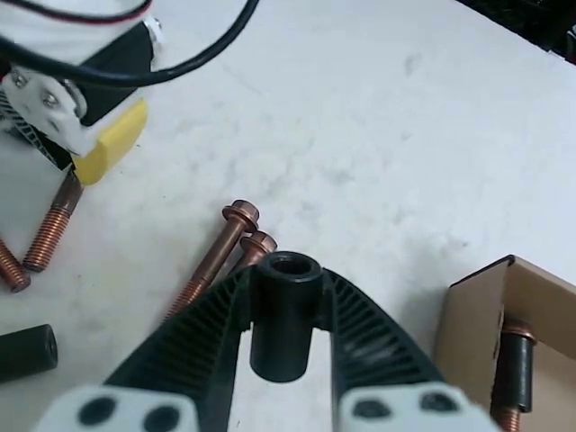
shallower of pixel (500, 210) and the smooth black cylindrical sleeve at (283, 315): smooth black cylindrical sleeve at (283, 315)
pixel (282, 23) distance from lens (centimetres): 30.1
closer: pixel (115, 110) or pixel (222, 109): pixel (115, 110)
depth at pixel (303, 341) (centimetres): 13.1
